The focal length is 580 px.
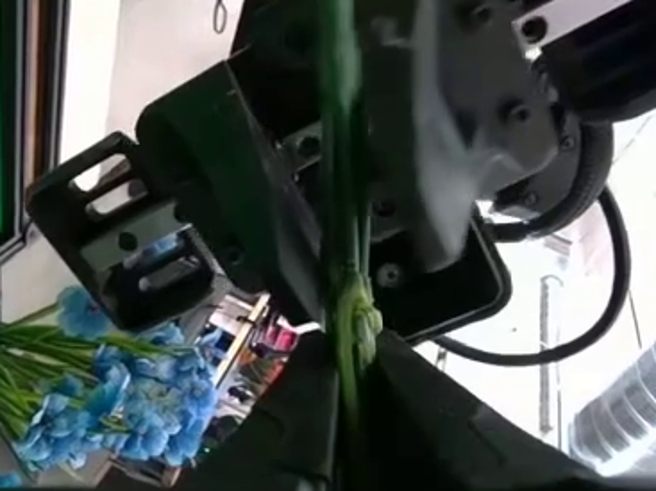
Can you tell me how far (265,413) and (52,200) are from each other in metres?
0.131

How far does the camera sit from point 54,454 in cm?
28.6

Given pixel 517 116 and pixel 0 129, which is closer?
pixel 517 116

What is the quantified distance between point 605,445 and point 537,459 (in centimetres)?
339.3

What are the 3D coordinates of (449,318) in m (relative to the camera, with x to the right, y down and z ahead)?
(0.041, 0.025, 0.201)

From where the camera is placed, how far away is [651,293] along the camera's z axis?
3.844 meters

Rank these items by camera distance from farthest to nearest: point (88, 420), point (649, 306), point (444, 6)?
point (649, 306) → point (88, 420) → point (444, 6)

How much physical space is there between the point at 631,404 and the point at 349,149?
322.6 centimetres

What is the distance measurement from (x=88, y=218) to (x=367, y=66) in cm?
10.9

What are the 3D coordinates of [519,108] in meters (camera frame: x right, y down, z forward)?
(0.046, -0.034, 0.146)

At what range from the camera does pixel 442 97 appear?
0.130 m

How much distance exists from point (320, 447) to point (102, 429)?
27.8 centimetres

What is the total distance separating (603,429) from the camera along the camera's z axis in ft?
9.872

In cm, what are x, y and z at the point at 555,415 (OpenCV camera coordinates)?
(146.9, 110.6, 384.8)

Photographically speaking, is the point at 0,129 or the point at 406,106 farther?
the point at 0,129

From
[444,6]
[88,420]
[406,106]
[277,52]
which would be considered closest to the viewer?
[406,106]

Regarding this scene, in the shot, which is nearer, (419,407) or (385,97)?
(419,407)

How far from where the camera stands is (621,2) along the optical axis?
15.2cm

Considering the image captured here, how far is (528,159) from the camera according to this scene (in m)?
0.150

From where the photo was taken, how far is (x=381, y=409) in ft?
0.282

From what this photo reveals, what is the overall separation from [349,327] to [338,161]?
3.0cm

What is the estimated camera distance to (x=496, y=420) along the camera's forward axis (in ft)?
0.230

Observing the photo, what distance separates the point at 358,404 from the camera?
0.090 metres
